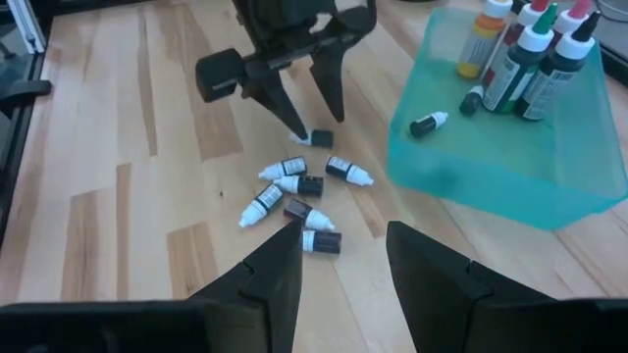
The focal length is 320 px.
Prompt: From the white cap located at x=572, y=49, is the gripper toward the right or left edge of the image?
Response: left

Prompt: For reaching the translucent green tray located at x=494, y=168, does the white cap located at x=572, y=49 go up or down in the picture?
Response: down

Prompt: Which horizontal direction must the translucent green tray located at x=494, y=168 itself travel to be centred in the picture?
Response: left

